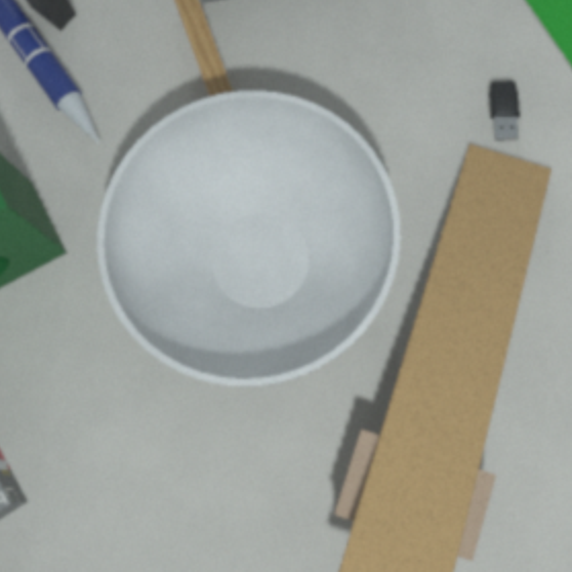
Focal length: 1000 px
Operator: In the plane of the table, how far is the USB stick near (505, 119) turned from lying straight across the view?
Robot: around 89°
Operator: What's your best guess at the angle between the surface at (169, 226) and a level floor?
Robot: around 45°
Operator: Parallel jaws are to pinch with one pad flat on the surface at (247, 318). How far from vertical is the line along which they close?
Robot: around 36°
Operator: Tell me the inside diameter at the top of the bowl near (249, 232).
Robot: around 13 cm
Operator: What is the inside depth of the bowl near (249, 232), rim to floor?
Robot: around 6 cm
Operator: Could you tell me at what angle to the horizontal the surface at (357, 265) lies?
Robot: around 49°
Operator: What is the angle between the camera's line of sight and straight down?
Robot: around 11°
